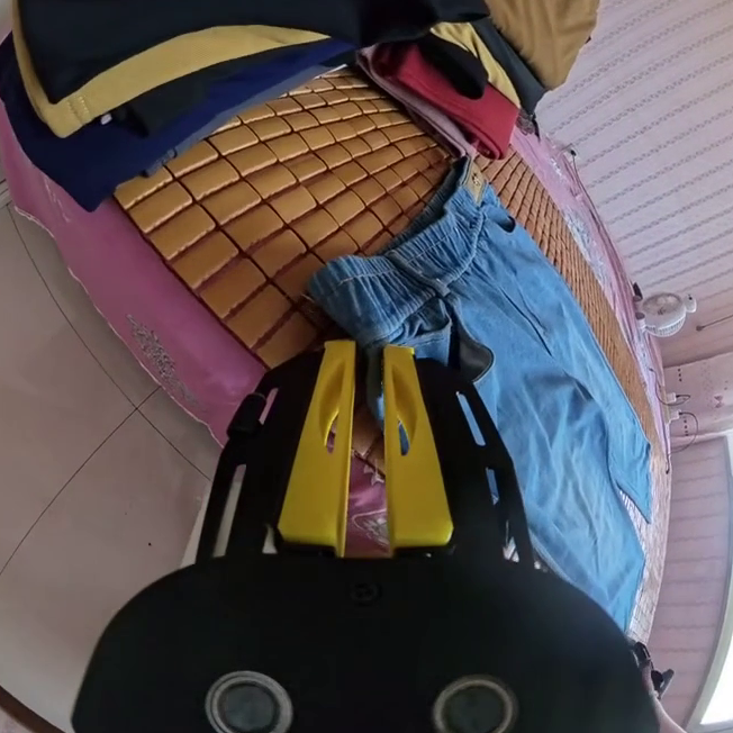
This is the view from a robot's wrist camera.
Give the depth of point (394, 170) relative to the camera.
[1] 33.1 centimetres
[2] 48.3 centimetres
=> [1]
Give the depth of point (161, 135) relative to the camera.
[1] 14.9 centimetres
[2] 31.3 centimetres
=> [1]
Give the depth of point (588, 272) relative to the camera.
[1] 39.9 centimetres
[2] 82.5 centimetres
[3] 19.3 centimetres
[4] 170.6 centimetres
=> [2]
Give the depth of point (622, 374) relative to the camera.
[1] 78.7 centimetres
[2] 43.4 centimetres
=> [1]
Give the depth of point (98, 424) relative to the camera.
[1] 25.9 centimetres
[2] 53.2 centimetres
=> [2]
Give the depth of point (155, 164) relative to the camera.
[1] 24.4 centimetres
[2] 35.7 centimetres
[3] 16.6 centimetres
[4] 52.4 centimetres
=> [3]
Checking: how far is point (625, 437) from my camera right now?
[1] 113.4 centimetres
[2] 198.1 centimetres
[3] 64.9 centimetres
[4] 346.1 centimetres
=> [3]
How far is point (98, 424) away from point (622, 374)?
[1] 196.5 centimetres
[2] 138.6 centimetres
=> [2]
